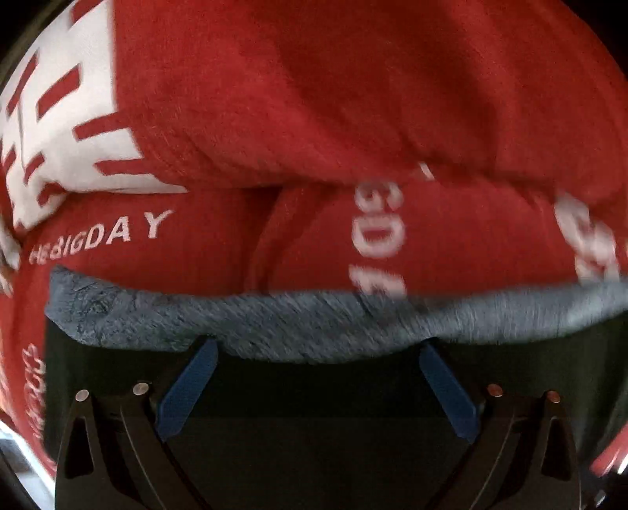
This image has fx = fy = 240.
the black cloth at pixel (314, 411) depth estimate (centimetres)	10.5
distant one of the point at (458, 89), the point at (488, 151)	point at (488, 151)
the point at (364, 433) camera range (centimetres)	9.9
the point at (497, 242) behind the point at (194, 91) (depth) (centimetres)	5.5
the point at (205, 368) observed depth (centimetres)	10.0
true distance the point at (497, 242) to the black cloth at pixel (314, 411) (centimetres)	16.9
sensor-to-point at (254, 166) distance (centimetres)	14.3
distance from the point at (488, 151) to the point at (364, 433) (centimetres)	19.5
